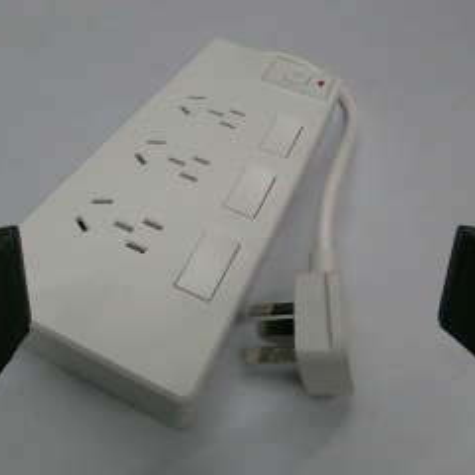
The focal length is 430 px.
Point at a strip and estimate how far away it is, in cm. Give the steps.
Location: (183, 208)
Edges: (79, 168), (262, 254)
Span in pixels = √((262 - 79)² + (254 - 168)²) = 202 px
True span ≈ 8.4 cm
Depth = focal length · true span / span in pixels = 430 · 8.4 / 202 = 17.9 cm
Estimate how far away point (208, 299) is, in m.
0.148
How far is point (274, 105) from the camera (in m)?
0.227
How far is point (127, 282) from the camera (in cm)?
14.9
